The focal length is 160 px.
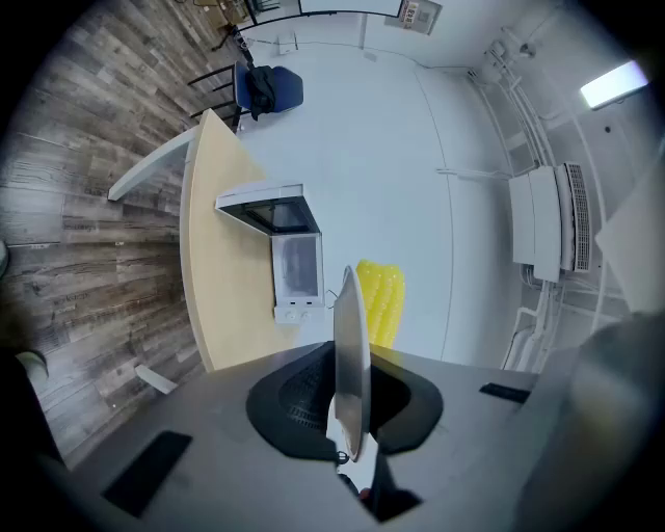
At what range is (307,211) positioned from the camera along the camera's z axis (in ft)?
1.33

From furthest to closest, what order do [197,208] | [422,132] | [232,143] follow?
[422,132], [232,143], [197,208]

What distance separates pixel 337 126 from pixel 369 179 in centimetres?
56.1

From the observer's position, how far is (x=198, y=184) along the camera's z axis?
0.860ft

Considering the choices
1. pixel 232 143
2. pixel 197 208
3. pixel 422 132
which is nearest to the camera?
pixel 197 208

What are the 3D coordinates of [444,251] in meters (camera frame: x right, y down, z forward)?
(0.927, -0.108, 1.170)

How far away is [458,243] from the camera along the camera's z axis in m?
1.16

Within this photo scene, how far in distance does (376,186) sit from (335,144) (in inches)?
19.12

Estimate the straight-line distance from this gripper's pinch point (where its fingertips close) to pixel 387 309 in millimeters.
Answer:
40

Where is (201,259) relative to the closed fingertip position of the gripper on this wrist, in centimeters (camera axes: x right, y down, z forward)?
(-30.8, -6.6, 18.0)

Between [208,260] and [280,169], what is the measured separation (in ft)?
3.63

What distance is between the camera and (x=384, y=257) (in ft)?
3.86

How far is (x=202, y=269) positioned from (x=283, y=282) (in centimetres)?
39.2

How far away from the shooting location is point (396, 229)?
1153 millimetres

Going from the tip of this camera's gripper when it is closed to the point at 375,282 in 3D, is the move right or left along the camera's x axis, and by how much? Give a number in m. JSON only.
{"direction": "right", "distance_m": 0.025}

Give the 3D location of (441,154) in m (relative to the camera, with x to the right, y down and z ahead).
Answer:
(0.954, -0.994, 1.073)

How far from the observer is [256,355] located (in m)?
0.49

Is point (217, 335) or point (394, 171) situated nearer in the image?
point (217, 335)

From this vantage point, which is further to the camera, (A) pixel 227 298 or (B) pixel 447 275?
(B) pixel 447 275

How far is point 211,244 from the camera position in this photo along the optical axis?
0.32m

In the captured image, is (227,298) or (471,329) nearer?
(227,298)

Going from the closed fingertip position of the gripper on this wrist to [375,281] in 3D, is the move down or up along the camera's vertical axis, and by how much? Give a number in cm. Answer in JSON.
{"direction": "up", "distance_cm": 4.0}

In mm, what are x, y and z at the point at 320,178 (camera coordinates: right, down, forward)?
(-110, -670, 1119)

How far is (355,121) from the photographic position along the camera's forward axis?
105.4 centimetres

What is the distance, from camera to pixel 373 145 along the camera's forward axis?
3.546ft

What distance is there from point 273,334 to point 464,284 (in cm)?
158.5

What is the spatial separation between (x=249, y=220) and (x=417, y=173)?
4.294 ft
